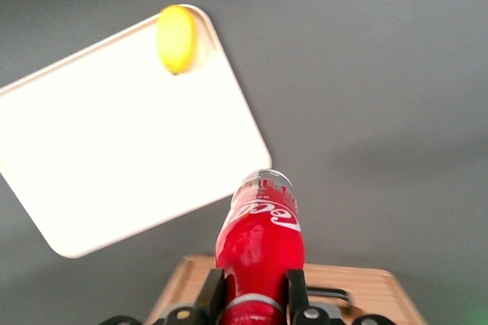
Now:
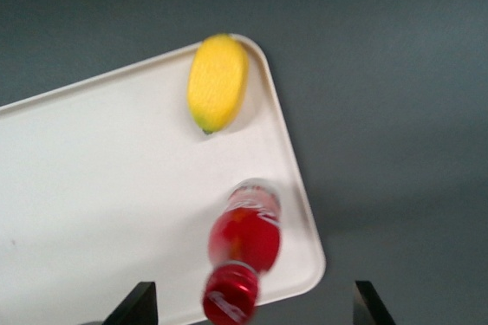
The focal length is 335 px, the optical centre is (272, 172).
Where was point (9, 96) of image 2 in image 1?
[36, 66]
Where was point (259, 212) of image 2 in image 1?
moved
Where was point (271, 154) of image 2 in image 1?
[223, 87]
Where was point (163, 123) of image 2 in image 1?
[145, 73]
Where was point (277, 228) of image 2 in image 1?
moved
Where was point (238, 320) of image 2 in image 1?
moved
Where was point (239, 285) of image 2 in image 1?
moved
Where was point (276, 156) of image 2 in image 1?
[227, 88]
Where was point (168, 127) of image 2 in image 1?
[149, 76]
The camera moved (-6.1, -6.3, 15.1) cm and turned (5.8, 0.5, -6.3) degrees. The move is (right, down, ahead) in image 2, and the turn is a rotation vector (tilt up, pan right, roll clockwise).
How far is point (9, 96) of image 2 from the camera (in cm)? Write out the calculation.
In image 1: (36, 66)
Lens distortion: small
With the camera's turn undone = (36, 66) rotated by (-5.8, -0.5, 6.3) degrees = (50, 77)
Parallax in x = 50 − 9 = 41 px
Pixels from centre = 50 − 272 = -222 px
Depth = (focal length × move right − pixels from centre × move ahead) / parallax = (335 × (-6.1) − (-222) × 15.1) / 41 = (-2043.5 − (-3352.2)) / 41 = 1308.7 / 41 = 31.9 cm
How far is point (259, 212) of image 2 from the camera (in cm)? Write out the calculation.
In image 1: it moved, so can't triangulate
Depth ≈ 25.0 cm
